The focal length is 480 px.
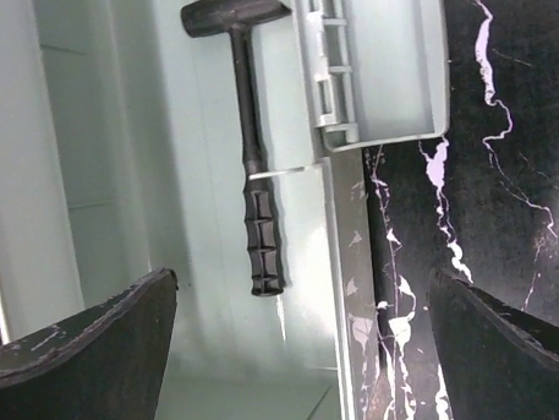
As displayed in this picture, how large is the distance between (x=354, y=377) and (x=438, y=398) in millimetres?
122

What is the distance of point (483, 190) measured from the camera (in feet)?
0.915

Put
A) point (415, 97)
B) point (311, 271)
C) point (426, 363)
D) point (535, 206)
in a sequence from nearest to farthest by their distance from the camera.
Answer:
point (415, 97)
point (535, 206)
point (426, 363)
point (311, 271)

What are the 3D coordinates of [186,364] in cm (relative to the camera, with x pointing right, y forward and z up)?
(-7.3, 38.2, -12.3)

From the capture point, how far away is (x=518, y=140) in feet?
0.879

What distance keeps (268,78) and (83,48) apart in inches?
5.57

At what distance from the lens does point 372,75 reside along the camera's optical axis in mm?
203

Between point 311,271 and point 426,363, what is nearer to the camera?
point 426,363

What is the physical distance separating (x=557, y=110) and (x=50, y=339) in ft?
0.886

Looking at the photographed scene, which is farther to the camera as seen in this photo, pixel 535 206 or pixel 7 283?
pixel 535 206

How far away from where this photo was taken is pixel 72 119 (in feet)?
1.138

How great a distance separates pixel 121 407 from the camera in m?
0.105

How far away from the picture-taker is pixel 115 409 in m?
0.102

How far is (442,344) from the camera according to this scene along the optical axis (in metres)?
0.130

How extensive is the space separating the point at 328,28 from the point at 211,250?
20.5 cm

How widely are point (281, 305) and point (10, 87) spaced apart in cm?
21.4

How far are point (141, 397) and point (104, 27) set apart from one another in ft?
1.061

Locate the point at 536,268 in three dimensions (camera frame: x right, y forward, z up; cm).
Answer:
(15.1, 27.1, -3.5)

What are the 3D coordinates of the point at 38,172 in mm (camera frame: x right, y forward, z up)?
(-118, 242, 19)

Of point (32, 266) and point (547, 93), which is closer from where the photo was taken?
point (32, 266)

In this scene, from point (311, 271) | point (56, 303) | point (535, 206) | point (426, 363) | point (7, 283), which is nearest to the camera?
point (7, 283)

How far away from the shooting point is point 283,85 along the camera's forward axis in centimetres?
32.4

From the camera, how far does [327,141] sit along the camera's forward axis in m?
0.208
